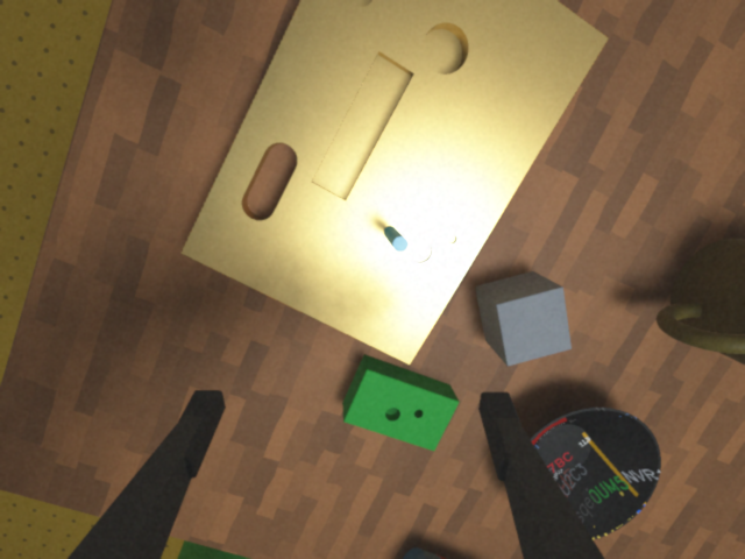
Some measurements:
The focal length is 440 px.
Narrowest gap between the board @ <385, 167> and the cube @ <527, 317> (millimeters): 16mm
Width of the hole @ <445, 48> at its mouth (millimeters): 25mm
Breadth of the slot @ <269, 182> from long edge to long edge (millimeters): 18mm
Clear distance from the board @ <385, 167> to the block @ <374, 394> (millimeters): 9mm
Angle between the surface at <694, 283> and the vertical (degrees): 0 deg
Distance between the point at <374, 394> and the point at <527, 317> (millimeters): 102mm
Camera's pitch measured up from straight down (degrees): 15 deg
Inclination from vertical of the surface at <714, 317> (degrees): 0 deg
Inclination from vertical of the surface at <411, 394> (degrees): 90 deg
